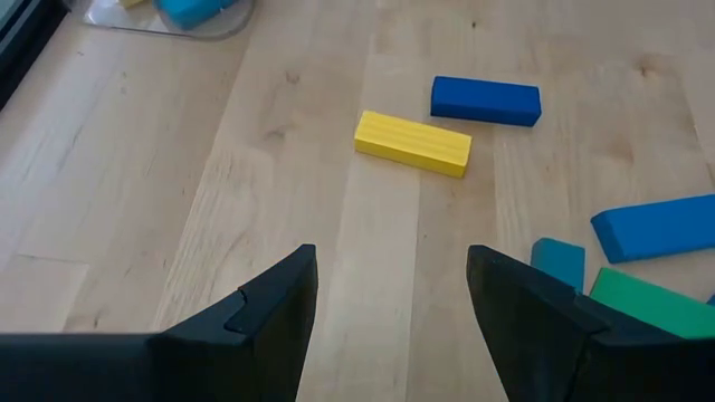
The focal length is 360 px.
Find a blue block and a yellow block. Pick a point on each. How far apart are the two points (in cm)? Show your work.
Blue block: pixel (473, 99), depth ≈ 24.1 cm
Yellow block: pixel (426, 146), depth ≈ 22.7 cm
Offset in the image plane ≈ 4.8 cm
Depth offset = 24.1 - 22.7 = 1.4 cm
Total distance = √(offset in the image plane² + depth offset²) = √(4.8² + 1.4²) = 5.0 cm
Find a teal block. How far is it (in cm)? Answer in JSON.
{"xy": [556, 256], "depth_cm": 19.8}
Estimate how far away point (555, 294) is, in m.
0.07
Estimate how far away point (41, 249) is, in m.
0.21
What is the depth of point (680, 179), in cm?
23.2
